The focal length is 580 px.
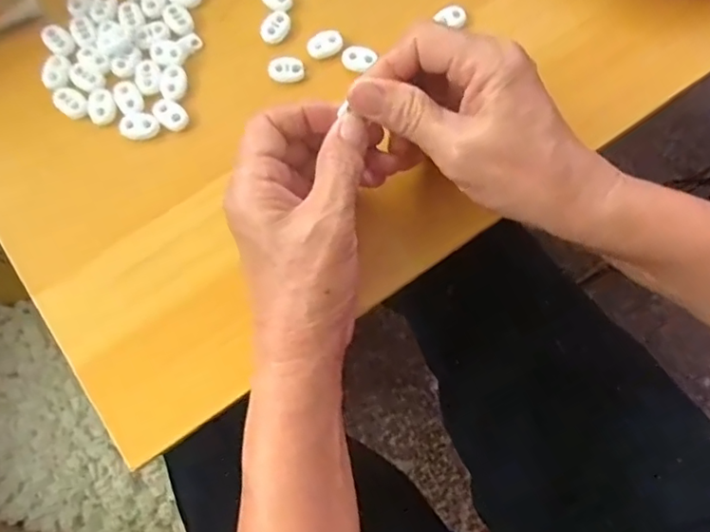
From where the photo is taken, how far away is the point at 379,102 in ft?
0.934

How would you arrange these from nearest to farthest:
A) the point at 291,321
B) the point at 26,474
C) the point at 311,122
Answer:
the point at 291,321, the point at 311,122, the point at 26,474

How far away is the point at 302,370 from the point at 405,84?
14.4cm

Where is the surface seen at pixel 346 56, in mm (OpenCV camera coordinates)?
(-5, -130, 363)

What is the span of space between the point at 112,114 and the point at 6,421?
1.818 ft

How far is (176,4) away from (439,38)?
0.624 feet

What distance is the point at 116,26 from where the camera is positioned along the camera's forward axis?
0.363m

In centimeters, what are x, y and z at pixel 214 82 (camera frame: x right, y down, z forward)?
(-8.6, -11.3, 36.1)

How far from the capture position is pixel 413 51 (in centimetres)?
27.7

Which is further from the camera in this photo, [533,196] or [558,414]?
[558,414]

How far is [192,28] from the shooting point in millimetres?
367

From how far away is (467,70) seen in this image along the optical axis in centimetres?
26.8

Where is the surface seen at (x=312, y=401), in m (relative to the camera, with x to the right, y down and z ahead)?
(-0.019, 0.061, 0.266)

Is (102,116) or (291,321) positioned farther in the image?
(102,116)

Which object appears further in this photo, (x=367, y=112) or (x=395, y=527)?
(x=395, y=527)

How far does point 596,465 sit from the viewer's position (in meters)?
0.433

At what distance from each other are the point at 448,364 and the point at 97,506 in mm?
505

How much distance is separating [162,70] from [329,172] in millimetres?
152

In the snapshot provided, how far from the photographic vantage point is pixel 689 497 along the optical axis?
40.0 centimetres

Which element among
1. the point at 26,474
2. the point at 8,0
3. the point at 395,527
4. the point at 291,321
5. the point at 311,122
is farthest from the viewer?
the point at 26,474

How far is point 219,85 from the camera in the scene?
36.1cm

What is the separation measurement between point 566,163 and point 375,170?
97 mm

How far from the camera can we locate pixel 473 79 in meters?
0.267
